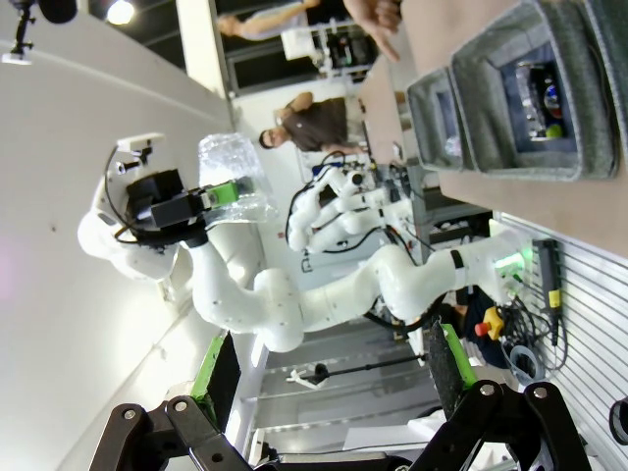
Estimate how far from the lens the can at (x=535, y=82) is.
0.38 meters
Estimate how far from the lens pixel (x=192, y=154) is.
3.77 meters
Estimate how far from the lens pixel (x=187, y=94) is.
3.82 meters
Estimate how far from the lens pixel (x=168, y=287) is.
2.70 meters
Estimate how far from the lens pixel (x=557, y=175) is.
0.36 meters
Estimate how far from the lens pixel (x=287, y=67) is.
5.10 meters
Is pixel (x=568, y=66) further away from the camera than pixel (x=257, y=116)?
No
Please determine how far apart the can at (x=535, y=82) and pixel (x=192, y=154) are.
3.84 meters
